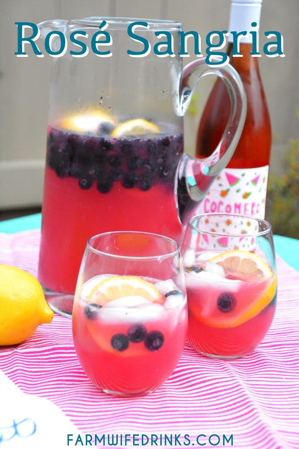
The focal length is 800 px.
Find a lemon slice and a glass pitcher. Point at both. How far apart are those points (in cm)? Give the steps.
Lemon slice: pixel (239, 308), depth ≈ 67.7 cm
Glass pitcher: pixel (121, 145), depth ≈ 72.0 cm
Gap in the image plane ≈ 17.5 cm
Depth gap = 72.0 − 67.7 = 4.3 cm
Total distance = √(gap in the image plane² + depth gap²) = √(17.5² + 4.3²) = 18.0 cm
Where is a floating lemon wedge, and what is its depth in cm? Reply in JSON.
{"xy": [123, 289], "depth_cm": 61.9}
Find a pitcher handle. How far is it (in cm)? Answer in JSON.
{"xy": [231, 132], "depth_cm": 76.2}
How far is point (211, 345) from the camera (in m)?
0.700
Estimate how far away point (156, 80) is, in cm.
73.7
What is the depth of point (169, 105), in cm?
75.2
